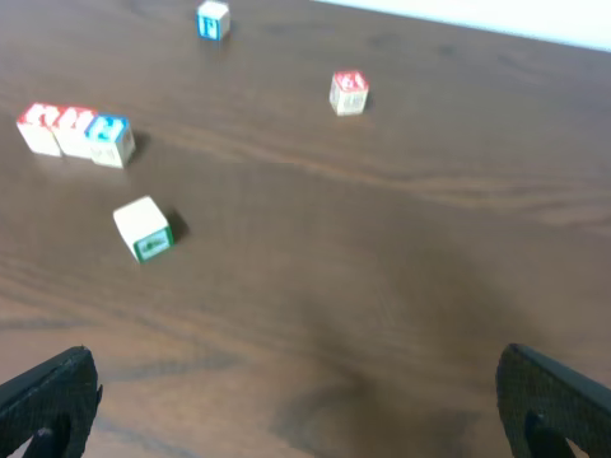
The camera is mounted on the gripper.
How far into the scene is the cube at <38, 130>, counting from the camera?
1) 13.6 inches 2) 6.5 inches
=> 1
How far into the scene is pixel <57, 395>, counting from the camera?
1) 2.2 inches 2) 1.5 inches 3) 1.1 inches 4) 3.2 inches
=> 4
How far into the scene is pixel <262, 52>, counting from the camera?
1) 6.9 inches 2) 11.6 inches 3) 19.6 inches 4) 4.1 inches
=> 3
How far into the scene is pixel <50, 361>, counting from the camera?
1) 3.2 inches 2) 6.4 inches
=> 1
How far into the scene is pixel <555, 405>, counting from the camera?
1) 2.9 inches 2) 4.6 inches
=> 1
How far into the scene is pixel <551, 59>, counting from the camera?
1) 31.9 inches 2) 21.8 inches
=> 2
